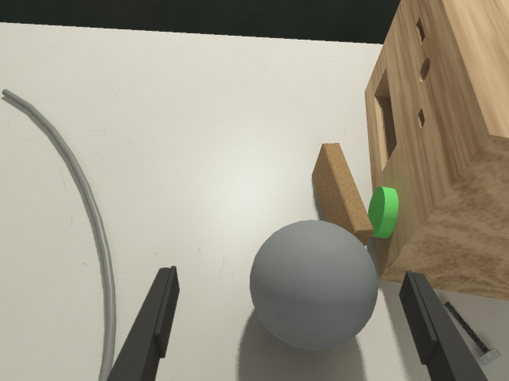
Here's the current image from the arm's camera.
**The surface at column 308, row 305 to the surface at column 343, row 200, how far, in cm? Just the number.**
7.4

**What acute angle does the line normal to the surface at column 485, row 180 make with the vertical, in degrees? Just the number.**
90

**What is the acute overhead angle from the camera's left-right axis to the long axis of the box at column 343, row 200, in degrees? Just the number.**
81

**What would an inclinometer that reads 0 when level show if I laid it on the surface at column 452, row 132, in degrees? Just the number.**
90

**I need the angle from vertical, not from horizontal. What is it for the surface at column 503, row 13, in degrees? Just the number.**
90

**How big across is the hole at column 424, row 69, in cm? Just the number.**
1.2

